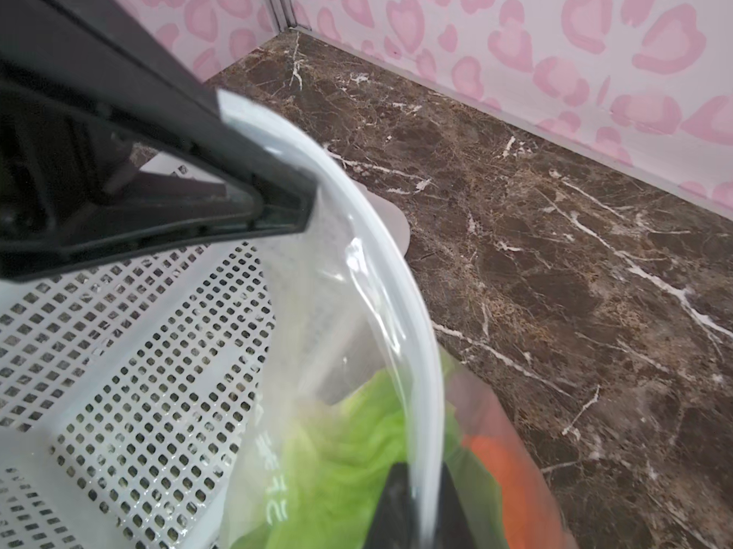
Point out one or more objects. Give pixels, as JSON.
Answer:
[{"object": "zip-top bag", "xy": [327, 343]}]

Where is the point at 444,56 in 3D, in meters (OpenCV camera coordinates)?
(0.121, -0.307, 0.539)

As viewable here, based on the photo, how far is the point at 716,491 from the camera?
0.248 meters

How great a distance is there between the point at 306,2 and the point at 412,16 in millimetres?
244

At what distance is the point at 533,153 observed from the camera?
45.4 cm

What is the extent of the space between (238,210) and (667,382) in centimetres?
37.0

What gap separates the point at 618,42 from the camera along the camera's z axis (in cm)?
36.9

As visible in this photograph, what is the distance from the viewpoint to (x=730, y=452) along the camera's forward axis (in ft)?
0.845

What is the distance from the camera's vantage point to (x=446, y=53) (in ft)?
1.756

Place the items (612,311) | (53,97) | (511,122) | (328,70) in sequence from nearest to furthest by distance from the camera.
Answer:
1. (53,97)
2. (612,311)
3. (511,122)
4. (328,70)

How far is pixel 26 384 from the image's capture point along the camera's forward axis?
346 millimetres

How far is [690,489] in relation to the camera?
252 millimetres

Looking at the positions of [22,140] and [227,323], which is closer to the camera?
[22,140]

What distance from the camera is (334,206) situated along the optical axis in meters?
0.105

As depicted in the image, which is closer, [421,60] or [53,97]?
[53,97]

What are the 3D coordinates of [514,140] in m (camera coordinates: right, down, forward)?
(0.201, -0.169, 0.469)

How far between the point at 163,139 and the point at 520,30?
1.625ft

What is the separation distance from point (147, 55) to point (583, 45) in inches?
18.65
